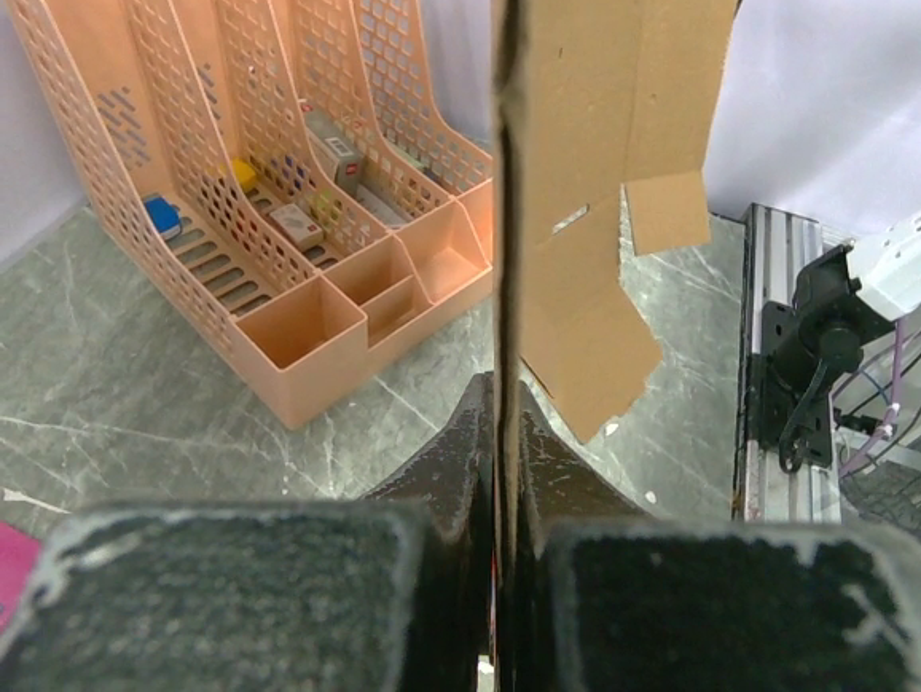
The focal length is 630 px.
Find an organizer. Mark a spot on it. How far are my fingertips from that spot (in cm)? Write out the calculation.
Where the fingertips would meet: at (513, 392), depth ≈ 14.9 cm
Organizer: at (179, 42), depth ≈ 48.8 cm
Ahead = object depth - fingertip depth = 48.8 - 14.9 = 33.9 cm
Right of the fingertips ≈ -26.1 cm
Down from the fingertips ≈ -23.3 cm
Straight-line distance = √(ahead² + right² + down²) = √(33.9² + (-26.1)² + (-23.3)²) = 48.7 cm
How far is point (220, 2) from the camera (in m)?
0.573
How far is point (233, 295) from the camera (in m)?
0.599
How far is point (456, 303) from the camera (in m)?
0.612
